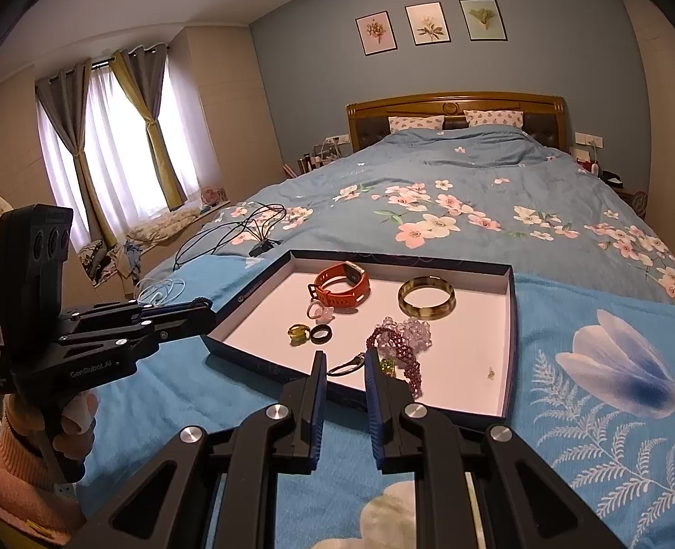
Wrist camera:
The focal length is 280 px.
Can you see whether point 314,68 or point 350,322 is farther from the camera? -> It's point 314,68.
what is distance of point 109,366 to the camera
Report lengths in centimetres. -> 10.5 cm from the camera.
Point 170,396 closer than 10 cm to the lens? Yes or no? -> no
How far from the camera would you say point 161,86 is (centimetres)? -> It's roughly 180.6 cm from the lens.
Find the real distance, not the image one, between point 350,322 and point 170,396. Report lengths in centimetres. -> Close to 21.4 cm.
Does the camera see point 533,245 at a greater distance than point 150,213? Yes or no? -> no
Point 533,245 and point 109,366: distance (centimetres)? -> 65.2 cm or so.
